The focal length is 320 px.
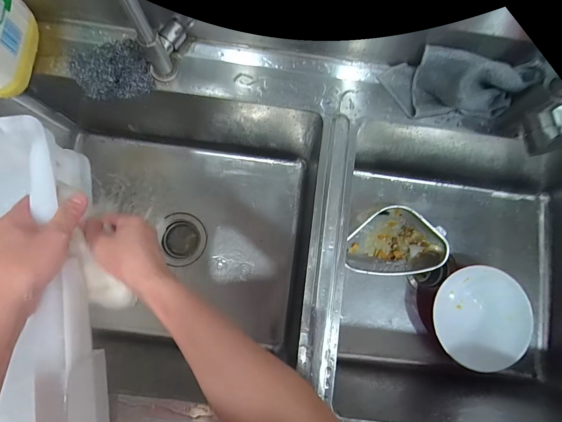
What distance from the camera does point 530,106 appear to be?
42.9 centimetres

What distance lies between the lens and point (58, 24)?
476 millimetres

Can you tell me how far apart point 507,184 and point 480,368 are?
15.60 inches

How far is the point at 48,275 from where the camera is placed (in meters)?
0.299

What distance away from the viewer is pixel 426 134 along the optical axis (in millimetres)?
498

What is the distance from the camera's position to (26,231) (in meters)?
0.302

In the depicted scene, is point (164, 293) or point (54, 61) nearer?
point (164, 293)

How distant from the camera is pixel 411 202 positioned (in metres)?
0.705

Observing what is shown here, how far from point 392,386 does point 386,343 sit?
16.7cm

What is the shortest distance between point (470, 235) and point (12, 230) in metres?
0.783

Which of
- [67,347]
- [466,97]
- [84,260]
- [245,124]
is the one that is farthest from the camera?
[245,124]

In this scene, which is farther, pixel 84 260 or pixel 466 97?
pixel 466 97

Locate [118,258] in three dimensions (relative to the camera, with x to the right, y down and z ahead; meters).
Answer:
(-0.175, 0.051, 0.349)

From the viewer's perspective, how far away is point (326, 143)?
1.496ft

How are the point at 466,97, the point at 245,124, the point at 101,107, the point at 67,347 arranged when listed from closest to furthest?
1. the point at 67,347
2. the point at 466,97
3. the point at 245,124
4. the point at 101,107

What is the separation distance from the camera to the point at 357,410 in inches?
17.47

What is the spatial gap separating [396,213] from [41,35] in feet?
2.237

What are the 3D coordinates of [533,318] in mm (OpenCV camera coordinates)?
(516, 218, 639)

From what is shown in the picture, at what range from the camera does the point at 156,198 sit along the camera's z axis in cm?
69.4

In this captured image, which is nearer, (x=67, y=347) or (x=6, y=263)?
(x=6, y=263)

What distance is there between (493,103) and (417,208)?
0.285 meters

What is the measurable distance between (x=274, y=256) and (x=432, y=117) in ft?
1.279

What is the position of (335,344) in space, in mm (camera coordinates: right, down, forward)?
(72, 176, 420)
